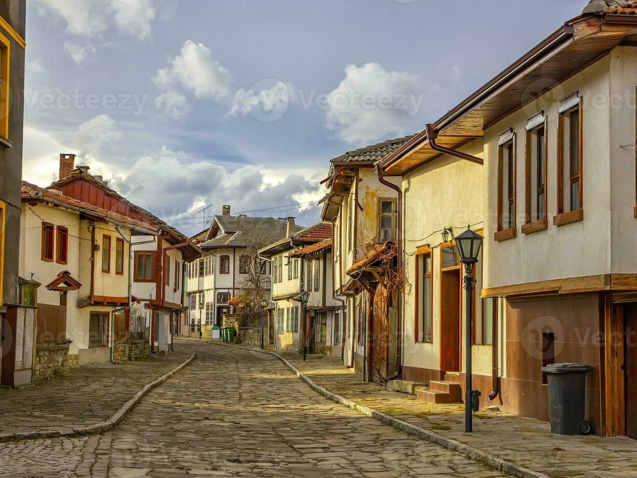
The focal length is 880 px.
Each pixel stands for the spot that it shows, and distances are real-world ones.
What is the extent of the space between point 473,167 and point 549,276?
4.63 metres

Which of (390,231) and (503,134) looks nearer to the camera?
(503,134)

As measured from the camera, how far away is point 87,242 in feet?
100

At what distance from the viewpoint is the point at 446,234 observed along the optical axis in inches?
727

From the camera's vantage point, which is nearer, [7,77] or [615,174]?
[615,174]

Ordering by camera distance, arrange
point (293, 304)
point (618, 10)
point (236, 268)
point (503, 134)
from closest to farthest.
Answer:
1. point (618, 10)
2. point (503, 134)
3. point (293, 304)
4. point (236, 268)

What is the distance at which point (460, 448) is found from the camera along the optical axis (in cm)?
1109

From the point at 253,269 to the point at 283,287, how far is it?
1370cm

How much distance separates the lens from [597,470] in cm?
926

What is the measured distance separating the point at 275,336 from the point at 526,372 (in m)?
42.9

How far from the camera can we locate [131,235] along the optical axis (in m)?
34.2

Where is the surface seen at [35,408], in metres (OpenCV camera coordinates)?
(-4.80, 2.87, 14.94)

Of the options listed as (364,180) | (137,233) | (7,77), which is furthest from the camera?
(137,233)

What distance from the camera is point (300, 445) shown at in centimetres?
1193

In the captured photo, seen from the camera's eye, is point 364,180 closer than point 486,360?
No

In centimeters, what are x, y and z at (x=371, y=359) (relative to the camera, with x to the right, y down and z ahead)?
(144, 328, 2406)

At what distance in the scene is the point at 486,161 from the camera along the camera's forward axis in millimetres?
16255

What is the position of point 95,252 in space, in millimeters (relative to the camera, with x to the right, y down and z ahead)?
(-7787, 463, 30805)

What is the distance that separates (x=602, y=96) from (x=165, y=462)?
728 cm

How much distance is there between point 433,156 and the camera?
19557 millimetres

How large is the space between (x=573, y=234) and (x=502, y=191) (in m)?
3.25

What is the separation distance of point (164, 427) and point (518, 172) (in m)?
7.10

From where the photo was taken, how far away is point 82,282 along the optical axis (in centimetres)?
3046
